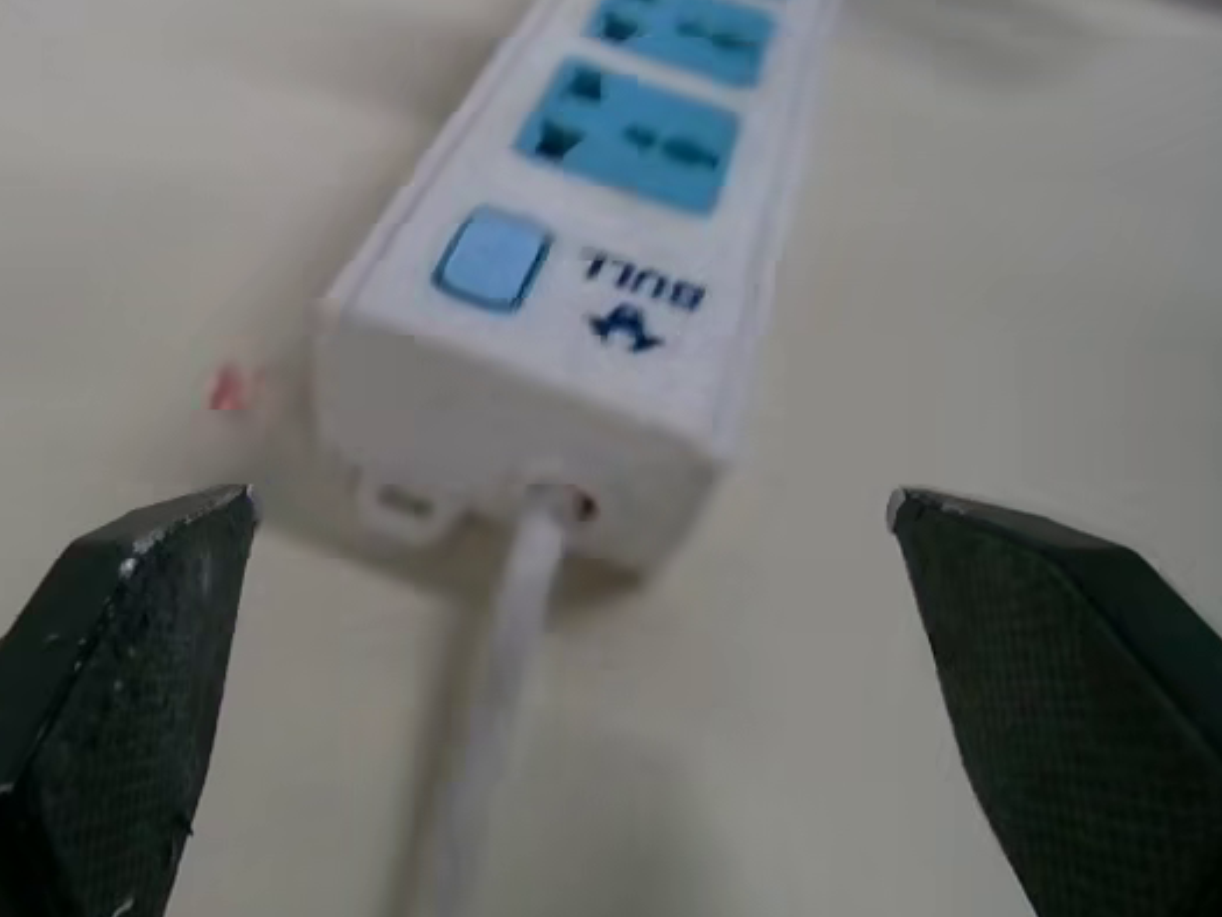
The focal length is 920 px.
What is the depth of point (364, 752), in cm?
11.6
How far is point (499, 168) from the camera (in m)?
0.142
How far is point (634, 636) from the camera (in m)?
0.132
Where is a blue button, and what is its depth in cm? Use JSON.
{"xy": [492, 261], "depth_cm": 12.7}
